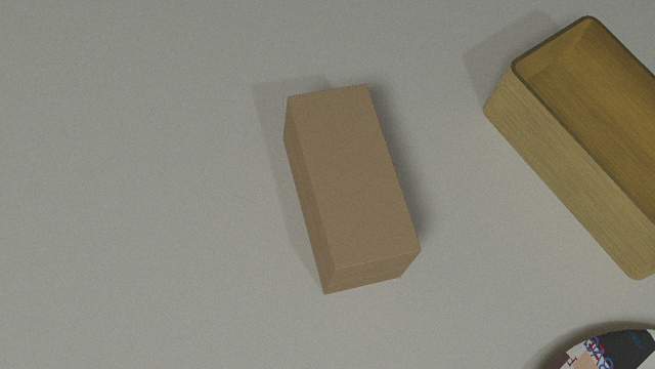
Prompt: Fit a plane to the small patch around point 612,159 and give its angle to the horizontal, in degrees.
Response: Approximately 0 deg

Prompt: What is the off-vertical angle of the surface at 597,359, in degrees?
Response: Approximately 63 deg

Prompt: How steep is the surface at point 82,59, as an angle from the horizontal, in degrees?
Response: Approximately 0 deg

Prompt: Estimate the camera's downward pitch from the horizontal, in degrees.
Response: Approximately 65 deg

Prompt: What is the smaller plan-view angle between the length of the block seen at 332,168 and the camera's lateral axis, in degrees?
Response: Approximately 75 deg

